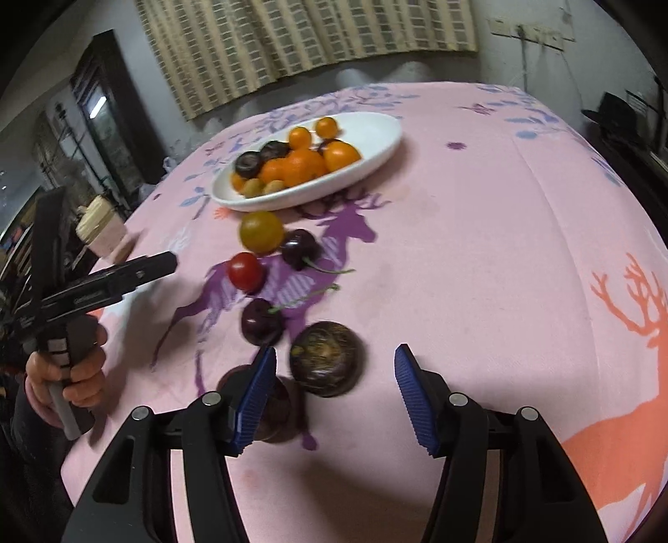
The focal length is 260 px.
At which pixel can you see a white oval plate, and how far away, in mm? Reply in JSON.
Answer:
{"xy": [376, 130], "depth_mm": 305}

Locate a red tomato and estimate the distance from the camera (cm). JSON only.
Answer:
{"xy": [246, 272], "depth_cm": 18.6}

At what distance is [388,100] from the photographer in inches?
16.92

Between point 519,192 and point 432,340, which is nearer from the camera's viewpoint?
point 432,340

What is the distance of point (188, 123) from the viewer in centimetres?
111.8

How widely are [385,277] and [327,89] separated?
1.10 metres

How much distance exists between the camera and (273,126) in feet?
1.60

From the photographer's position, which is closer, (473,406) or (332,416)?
(473,406)

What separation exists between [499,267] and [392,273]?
74 millimetres

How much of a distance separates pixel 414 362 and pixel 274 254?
0.16 meters

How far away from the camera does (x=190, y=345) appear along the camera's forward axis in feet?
0.60

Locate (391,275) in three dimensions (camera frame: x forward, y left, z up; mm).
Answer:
(169, -37, 6)

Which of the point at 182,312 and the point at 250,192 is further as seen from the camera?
the point at 250,192

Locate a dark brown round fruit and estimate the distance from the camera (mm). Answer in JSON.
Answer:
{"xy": [328, 359], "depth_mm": 125}

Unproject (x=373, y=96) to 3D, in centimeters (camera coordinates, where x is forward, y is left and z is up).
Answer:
(45.8, -8.5, 42.1)

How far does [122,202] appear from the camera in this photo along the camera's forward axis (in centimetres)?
151.0

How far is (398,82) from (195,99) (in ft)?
3.26

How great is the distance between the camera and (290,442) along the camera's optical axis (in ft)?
0.39

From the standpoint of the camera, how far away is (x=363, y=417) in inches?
4.64

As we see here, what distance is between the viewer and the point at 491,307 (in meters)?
0.13

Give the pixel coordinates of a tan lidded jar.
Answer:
(102,230)
